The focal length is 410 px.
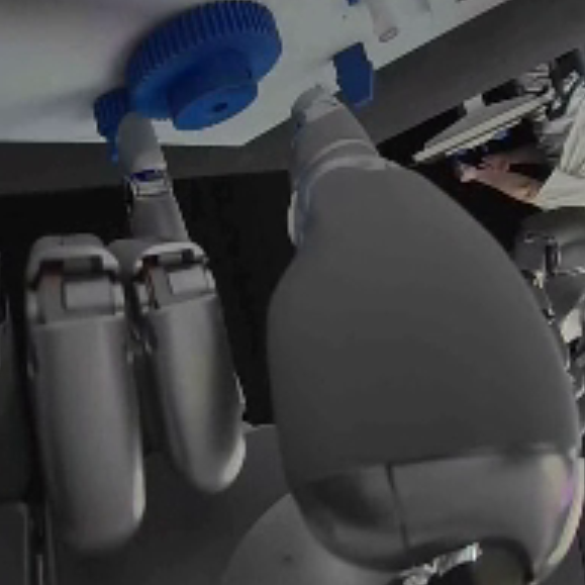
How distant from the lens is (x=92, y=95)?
0.449 feet

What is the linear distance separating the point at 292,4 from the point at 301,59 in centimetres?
5.4

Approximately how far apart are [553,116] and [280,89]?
1.502m

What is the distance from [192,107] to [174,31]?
0.025 meters

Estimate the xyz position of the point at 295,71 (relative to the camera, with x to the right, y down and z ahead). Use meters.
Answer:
(0.003, -0.092, 0.200)

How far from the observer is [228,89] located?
13.1cm

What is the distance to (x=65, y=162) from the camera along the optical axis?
21.1 centimetres

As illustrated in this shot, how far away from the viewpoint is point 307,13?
0.475 ft

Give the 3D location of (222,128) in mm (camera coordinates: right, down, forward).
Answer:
(-45, -84, 251)

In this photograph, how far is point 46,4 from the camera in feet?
0.264

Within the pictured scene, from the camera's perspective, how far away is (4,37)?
84 millimetres

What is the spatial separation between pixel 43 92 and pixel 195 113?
0.185ft

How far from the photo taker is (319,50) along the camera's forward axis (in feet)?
0.604

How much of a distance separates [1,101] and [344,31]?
0.489 ft

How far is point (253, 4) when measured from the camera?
0.394ft

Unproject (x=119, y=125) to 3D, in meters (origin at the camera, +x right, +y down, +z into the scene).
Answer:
(-0.064, -0.048, 0.137)

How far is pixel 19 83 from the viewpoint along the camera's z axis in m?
0.106
